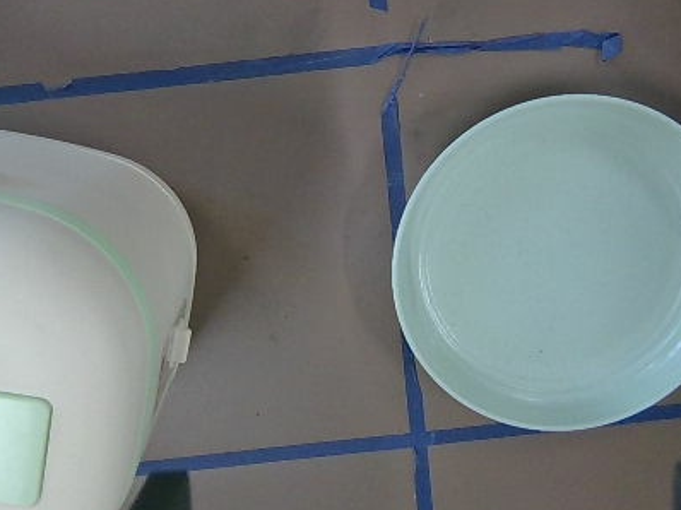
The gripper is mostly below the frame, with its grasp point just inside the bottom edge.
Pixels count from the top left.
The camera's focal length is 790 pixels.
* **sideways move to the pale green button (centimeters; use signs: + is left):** +14.2
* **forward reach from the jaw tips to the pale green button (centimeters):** 12.5
